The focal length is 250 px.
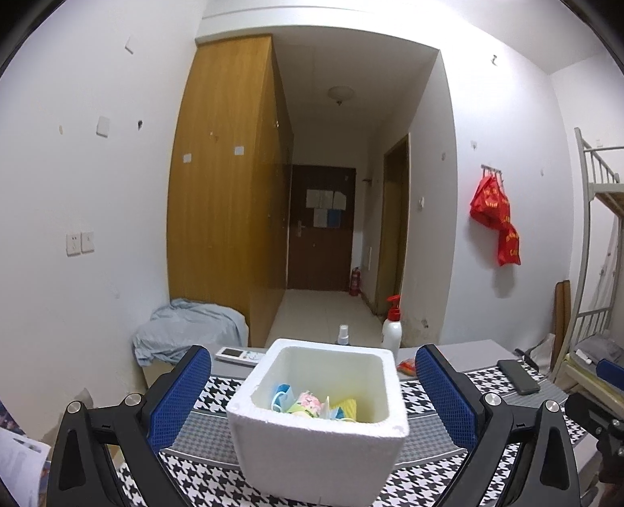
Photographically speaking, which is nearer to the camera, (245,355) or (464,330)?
(245,355)

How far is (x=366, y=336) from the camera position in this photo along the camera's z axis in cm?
241.1

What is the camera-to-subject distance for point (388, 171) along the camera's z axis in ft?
9.198

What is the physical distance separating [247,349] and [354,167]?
12.489 feet

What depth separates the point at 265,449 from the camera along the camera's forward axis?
18.5 cm

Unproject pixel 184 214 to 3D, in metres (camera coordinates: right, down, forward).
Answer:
(-0.826, -0.269, 1.447)

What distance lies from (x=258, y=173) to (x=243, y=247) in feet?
1.761

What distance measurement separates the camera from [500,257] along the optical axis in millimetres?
1335

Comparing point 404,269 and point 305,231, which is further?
point 305,231

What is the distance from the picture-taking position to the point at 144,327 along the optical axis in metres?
1.123

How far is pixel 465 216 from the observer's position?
4.448 ft

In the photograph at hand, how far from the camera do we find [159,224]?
1.367 m

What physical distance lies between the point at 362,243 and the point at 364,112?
2078 millimetres

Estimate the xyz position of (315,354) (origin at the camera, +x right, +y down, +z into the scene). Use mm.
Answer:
(6, 144, 335)

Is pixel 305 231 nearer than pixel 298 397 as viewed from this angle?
No

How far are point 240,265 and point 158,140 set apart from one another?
3.218 ft

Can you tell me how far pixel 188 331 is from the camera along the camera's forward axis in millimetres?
1159

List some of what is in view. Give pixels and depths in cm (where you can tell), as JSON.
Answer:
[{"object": "yellow foam net", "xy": [346, 408]}, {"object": "flowered tissue pack", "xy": [308, 402], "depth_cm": 29.9}, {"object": "white foam box", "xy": [317, 432], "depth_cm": 17.4}, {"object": "remote", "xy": [240, 353], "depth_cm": 57.3}]
